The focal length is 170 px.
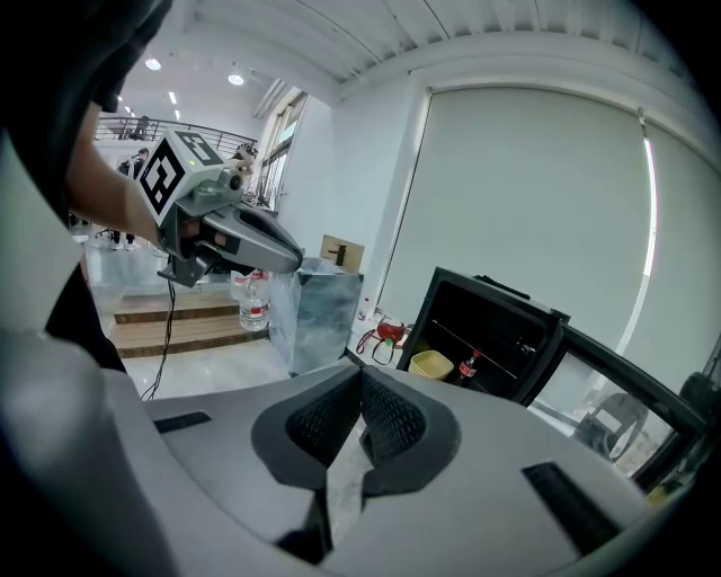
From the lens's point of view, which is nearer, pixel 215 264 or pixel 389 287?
pixel 215 264

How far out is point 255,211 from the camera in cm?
17.8

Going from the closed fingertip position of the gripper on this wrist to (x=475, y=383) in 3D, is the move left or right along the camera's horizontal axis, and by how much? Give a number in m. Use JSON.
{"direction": "right", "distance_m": 0.435}

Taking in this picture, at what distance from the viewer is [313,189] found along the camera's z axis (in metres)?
1.86

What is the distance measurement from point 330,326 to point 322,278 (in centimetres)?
40.9

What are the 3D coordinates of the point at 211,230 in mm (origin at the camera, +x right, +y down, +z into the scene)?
(-152, -55, 137)

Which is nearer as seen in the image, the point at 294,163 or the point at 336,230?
the point at 336,230

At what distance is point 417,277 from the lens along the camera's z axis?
1.28 m

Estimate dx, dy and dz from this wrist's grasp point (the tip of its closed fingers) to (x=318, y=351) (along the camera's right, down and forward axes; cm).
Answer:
(-31.7, 46.9, 115.0)

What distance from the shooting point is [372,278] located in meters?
1.39

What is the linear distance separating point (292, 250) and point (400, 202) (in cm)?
133.0

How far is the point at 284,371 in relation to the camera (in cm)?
119.9

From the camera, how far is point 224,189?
14.2cm

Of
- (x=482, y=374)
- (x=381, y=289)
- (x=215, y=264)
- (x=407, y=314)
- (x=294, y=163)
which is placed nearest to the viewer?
(x=215, y=264)

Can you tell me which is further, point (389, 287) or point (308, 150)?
point (308, 150)

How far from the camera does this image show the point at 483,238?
0.93 metres

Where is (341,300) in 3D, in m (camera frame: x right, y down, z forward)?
(-0.131, 0.118, 1.236)

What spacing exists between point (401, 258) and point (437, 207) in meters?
0.48

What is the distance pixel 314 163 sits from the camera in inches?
73.31

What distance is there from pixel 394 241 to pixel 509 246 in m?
0.85

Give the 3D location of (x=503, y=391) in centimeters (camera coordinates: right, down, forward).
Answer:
(48.0, 36.0, 41.2)

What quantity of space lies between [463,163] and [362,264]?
1.09m

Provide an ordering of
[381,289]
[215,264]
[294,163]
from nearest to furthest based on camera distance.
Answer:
[215,264] < [381,289] < [294,163]

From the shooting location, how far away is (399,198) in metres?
1.26

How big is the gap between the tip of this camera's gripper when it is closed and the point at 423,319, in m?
0.51

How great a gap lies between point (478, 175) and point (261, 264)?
1379 mm

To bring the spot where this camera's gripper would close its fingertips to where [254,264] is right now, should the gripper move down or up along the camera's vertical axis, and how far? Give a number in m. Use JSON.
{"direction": "up", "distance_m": 0.074}
